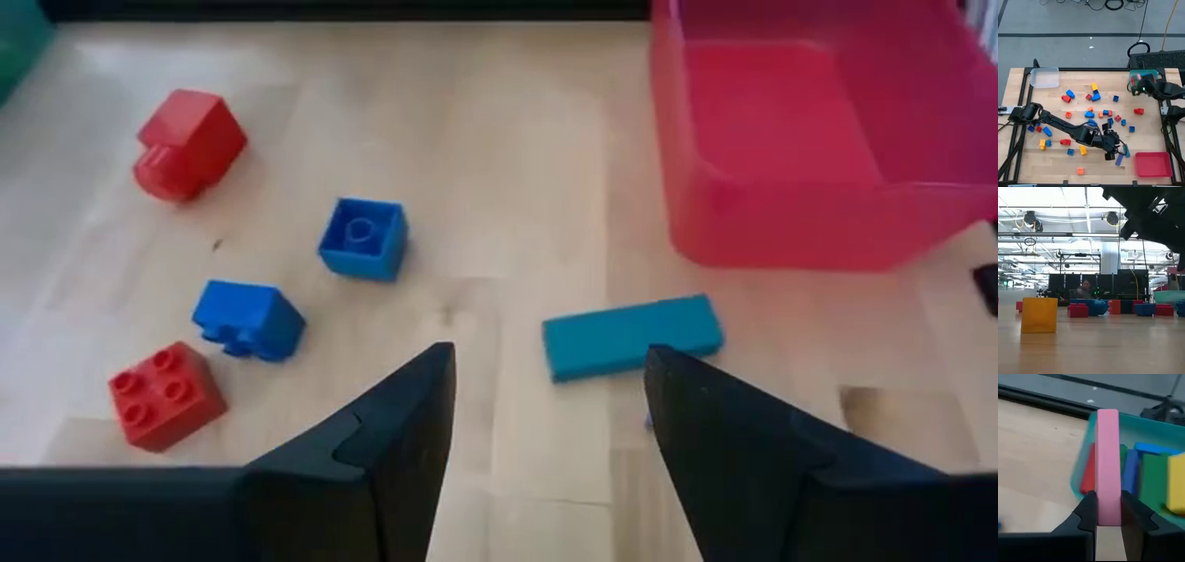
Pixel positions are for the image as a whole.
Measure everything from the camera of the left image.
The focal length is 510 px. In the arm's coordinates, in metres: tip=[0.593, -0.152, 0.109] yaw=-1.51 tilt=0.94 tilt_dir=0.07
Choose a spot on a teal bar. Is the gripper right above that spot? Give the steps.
Teal bar: pixel (634, 338)
Going straight down, the gripper lands at: (536, 484)
Error right in the image ≈ 0.041 m
Error up in the image ≈ 0.054 m
Image right, in the arm's axes = (cos(yaw), sin(yaw)) = (cos(-1.51), sin(-1.51)) = (0.061, -0.998)
Image up, in the arm's axes = (-sin(yaw), cos(yaw)) = (0.998, 0.061)
Move = error right * image right + error up * image up = 0.041 * (0.061, -0.998) + 0.054 * (0.998, 0.061) = (0.056, -0.038) m
Goal = tip + move = (0.593, -0.152) + (0.056, -0.038) = (0.649, -0.190) m
Length of the move = sqrt(0.056^2 + (-0.038)^2) = 0.068 m
Lined up (within 0.02 m)? 0.068 >= 0.02, so no
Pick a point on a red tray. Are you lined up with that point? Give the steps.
Red tray: pixel (811, 127)
Going straight down, the gripper lands at: (536, 484)
Error right in the image ≈ 0.159 m
Error up in the image ≈ 0.184 m
Image right, in the arm's axes = (cos(yaw), sin(yaw)) = (cos(-1.51), sin(-1.51)) = (0.061, -0.998)
Image up, in the arm's axes = (-sin(yaw), cos(yaw)) = (0.998, 0.061)
Move = error right * image right + error up * image up = 0.159 * (0.061, -0.998) + 0.184 * (0.998, 0.061) = (0.193, -0.147) m
Goal = tip + move = (0.593, -0.152) + (0.193, -0.147) = (0.786, -0.299) m
Length of the move = sqrt(0.193^2 + (-0.147)^2) = 0.243 m
Lined up (within 0.02 m)? 0.243 >= 0.02, so no
